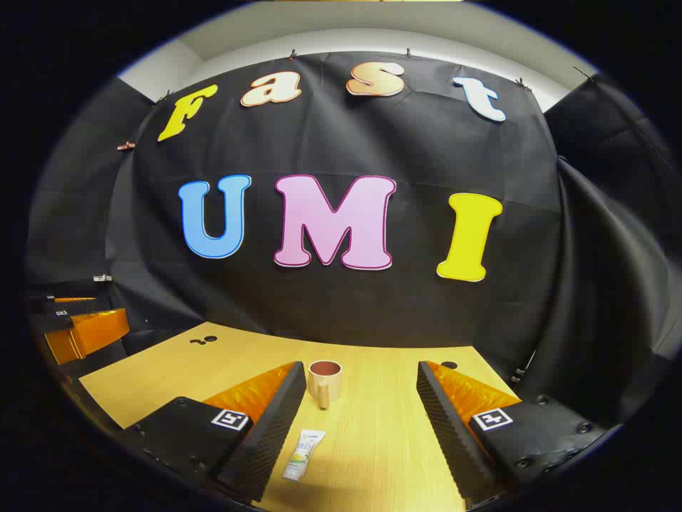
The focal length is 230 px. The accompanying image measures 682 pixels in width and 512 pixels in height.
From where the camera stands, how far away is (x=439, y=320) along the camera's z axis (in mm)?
673

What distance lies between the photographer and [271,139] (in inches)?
24.99

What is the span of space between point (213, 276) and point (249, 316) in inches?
8.55

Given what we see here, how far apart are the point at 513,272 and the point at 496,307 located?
14.8 centimetres

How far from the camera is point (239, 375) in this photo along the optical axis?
1.692 ft

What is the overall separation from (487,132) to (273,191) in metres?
0.717

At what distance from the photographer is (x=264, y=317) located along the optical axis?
79.2 centimetres

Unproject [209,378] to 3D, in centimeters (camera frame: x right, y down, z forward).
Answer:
(-37.5, 37.5, 46.6)

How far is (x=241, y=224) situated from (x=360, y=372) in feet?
2.061

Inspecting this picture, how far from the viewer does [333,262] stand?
678mm

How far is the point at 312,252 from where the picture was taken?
679mm

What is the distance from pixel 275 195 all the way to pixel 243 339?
0.603 meters

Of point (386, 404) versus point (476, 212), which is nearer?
point (386, 404)

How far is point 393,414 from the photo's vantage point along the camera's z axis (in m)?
0.376

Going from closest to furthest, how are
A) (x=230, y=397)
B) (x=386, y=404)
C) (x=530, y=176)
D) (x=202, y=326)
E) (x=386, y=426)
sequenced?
(x=230, y=397)
(x=386, y=426)
(x=386, y=404)
(x=530, y=176)
(x=202, y=326)

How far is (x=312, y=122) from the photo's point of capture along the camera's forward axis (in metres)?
0.606

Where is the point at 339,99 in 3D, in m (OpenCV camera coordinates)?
(-0.018, -0.577, 0.580)

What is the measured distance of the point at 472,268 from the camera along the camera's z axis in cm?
61.6

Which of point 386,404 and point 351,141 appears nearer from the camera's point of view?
point 386,404

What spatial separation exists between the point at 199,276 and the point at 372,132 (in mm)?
844

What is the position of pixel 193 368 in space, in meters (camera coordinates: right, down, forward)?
(-0.451, 0.371, 0.496)

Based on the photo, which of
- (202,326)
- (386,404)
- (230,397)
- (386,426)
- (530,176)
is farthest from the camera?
(202,326)

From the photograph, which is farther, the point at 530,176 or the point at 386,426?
the point at 530,176
